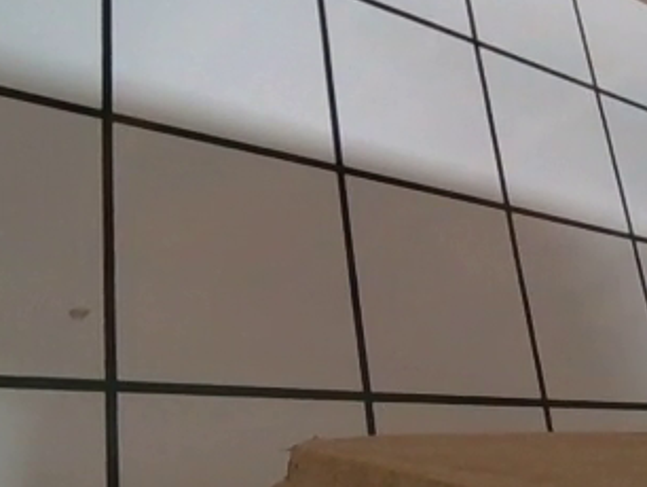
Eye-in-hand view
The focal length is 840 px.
The depth of the spot at pixel (113,413) is 26.9 centimetres.
The spot at pixel (263,142) lies at a distance from the spot at pixel (629,263) of about 22.8 centimetres.
In this image, the depth of the spot at pixel (616,75) is roughly 52.6 centimetres.
As the crow flies, the spot at pixel (113,413) to the spot at pixel (193,68) is 14.4 centimetres.
